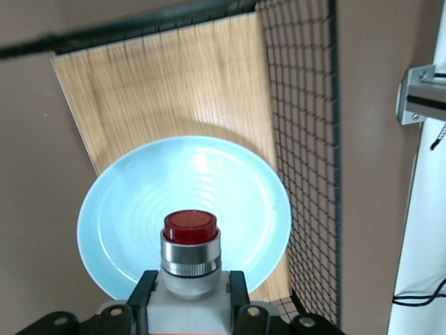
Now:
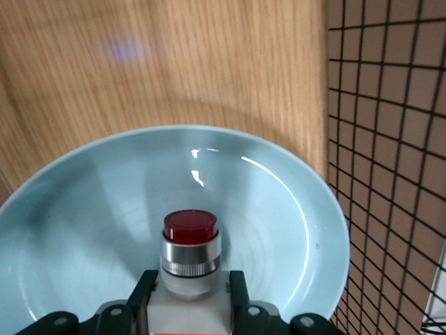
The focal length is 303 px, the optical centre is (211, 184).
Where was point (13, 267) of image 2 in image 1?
[96, 214]
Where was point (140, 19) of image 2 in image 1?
[168, 81]
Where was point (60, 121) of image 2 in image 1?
[125, 133]
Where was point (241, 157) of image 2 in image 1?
[223, 152]
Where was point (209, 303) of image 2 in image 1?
moved
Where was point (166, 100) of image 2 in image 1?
[181, 121]
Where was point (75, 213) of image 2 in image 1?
[130, 185]
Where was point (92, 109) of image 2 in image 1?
[142, 127]
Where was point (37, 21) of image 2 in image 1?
[117, 85]
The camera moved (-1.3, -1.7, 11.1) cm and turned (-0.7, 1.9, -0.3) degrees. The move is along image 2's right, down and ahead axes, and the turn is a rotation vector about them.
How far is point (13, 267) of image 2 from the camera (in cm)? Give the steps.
In image 1: (96, 214)
Lens distortion: small
With the camera's turn undone = (96, 214) rotated by (0.7, -1.9, 0.3) degrees = (84, 210)
Disparity in x = 84 - 13 = 71 px
Pixels from centre = 84 - 211 = -127 px
Depth = (focal length × move right - pixels from centre × move ahead) / disparity = (303 × (-1.3) - (-127) × 11.1) / 71 = (-393.9 - (-1409.7)) / 71 = 1015.8 / 71 = 14.3 cm
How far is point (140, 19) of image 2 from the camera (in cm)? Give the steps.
In image 1: (168, 81)
Lens distortion: small
With the camera's turn undone = (168, 81) rotated by (0.7, -1.9, 0.3) degrees = (158, 76)
Disparity in y = 76 - 19 = 57 px
Pixels from centre = 76 - 184 = -108 px
Depth = (focal length × move down - pixels from centre × move ahead) / disparity = (303 × (-1.7) - (-108) × 11.1) / 57 = (-515.1 - (-1198.8)) / 57 = 683.7 / 57 = 12.0 cm
